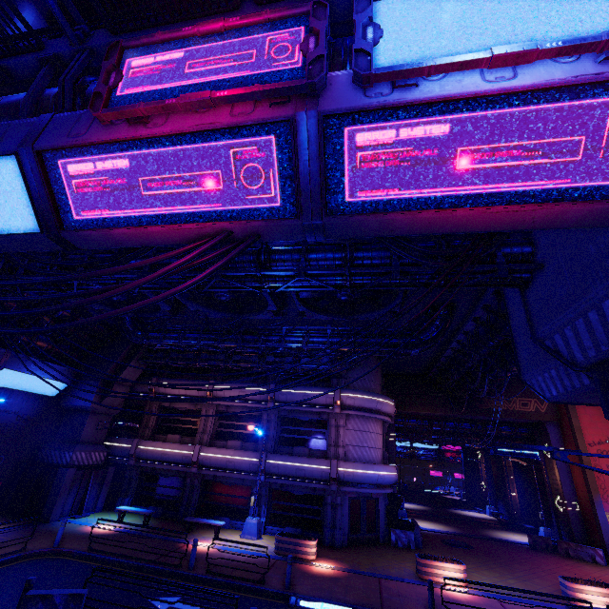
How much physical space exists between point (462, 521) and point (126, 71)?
41514 millimetres

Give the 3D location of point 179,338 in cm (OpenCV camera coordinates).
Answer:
(-717, 194, 1745)

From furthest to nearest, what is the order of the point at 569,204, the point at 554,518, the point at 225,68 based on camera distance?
the point at 554,518 → the point at 225,68 → the point at 569,204

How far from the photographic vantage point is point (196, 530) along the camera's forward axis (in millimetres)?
19000

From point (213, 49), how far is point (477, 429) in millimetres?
34900

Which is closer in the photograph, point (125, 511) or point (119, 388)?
point (125, 511)

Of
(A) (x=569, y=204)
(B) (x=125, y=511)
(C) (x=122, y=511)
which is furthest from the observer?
(C) (x=122, y=511)

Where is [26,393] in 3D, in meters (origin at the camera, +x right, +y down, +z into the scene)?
(-18.24, 5.83, 19.95)

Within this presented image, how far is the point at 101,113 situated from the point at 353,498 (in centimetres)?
2305

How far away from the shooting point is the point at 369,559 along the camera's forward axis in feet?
55.0

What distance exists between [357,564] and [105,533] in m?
13.8

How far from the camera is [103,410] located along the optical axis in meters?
22.1

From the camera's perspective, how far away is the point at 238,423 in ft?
76.1

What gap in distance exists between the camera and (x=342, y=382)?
891 inches

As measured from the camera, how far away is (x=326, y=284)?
8.77 meters

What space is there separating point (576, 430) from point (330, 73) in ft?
103

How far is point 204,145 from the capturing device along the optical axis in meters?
4.79

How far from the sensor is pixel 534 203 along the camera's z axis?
13.8 ft

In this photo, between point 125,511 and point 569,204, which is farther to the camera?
point 125,511

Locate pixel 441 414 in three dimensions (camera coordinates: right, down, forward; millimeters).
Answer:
(12872, 10360, 28703)

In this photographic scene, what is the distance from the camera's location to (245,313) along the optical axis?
17.1m

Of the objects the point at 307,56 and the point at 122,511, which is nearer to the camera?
the point at 307,56

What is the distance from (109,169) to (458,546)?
93.8 feet
